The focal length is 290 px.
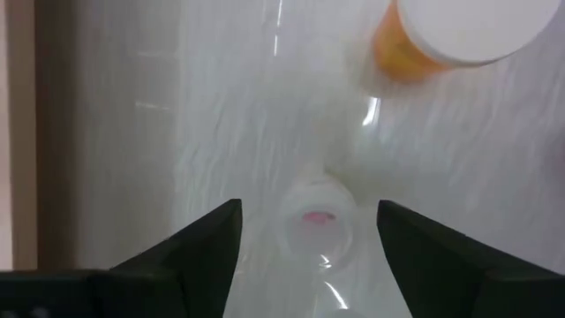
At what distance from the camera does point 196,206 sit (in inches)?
7.52

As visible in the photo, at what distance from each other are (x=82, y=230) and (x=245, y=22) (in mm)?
181

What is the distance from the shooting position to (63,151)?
0.640 feet

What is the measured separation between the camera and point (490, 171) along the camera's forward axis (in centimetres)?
17.3

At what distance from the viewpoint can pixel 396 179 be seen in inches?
7.02

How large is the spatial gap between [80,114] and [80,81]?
0.85 inches

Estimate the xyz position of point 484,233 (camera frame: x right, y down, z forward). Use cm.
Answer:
(12.4, 4.5, 17.7)

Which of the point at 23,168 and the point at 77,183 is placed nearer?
the point at 23,168

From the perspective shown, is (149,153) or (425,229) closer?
(425,229)

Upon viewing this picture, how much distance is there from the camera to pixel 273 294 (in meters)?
0.192

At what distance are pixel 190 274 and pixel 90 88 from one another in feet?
0.599

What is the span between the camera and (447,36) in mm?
104

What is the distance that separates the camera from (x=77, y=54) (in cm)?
18.7

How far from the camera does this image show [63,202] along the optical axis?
0.199 metres

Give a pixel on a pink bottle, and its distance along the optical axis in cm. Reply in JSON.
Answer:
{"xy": [314, 220], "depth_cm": 18.5}

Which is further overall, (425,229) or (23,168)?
(23,168)

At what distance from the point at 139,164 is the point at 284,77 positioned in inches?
4.45

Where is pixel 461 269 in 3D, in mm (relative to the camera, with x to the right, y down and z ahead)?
(39, 24, 63)
